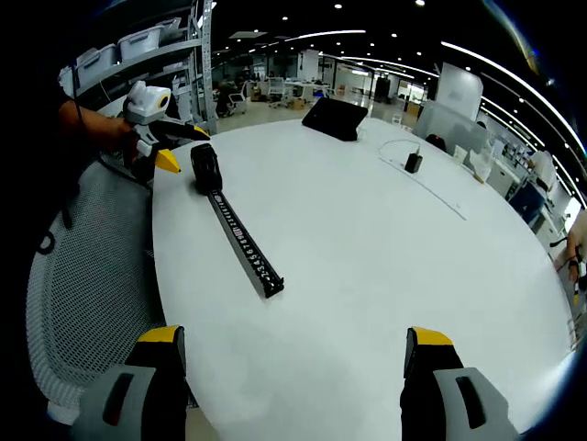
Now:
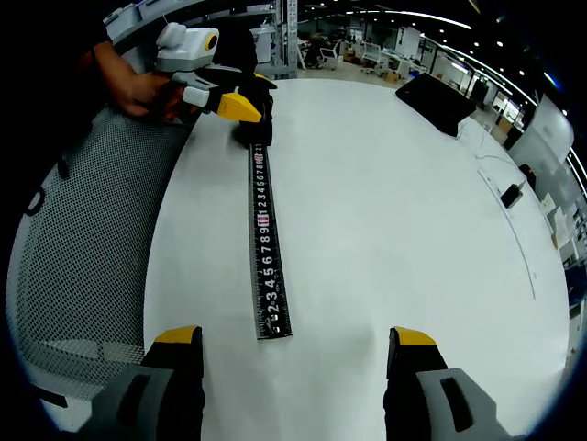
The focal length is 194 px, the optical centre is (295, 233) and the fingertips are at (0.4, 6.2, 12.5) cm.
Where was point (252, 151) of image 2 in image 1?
[211, 195]
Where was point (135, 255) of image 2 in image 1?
[143, 293]
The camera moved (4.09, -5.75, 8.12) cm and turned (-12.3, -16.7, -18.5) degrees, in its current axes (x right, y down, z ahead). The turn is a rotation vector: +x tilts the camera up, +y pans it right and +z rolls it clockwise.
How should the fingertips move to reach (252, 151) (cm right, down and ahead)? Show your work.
In image 1: (211, 195)
Lens distortion: too large to triangulate
Estimated depth ≈ 23.5 cm
Right of the camera ≈ -5.7 cm
Down from the camera ≈ -10.8 cm
From the fingertips = (right, down, depth) - fingertips = (-5.7, -10.8, 23.5) - (0.4, 6.2, 12.5) = (-6.1, -17.0, 11.0) cm
Between the fingers? no
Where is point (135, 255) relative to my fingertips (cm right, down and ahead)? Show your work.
In image 1: (143, 293)
Lens distortion: noticeable, but triangulation still works here
Without the rotation = (143, 293) rotated by (12.3, 16.7, 18.5) degrees = (217, 210)
Parallax in x = 217 - 135 = 82 px
Pixels from centre = 217 - 295 = -78 px
Depth = (focal length × move right - pixels from centre × move ahead) / parallax = (194 × 4.09 - (-78) × 8.12) / 82 = (793.46 - (-633.36)) / 82 = 1426.82 / 82 = 17.4 cm
Right of the camera ≈ -19.3 cm
Down from the camera ≈ 2.7 cm
From the fingertips = (right, down, depth) - fingertips = (-19.3, 2.7, 17.4) - (0.4, 6.2, 12.5) = (-19.7, -3.5, 4.9) cm
Between the fingers? no
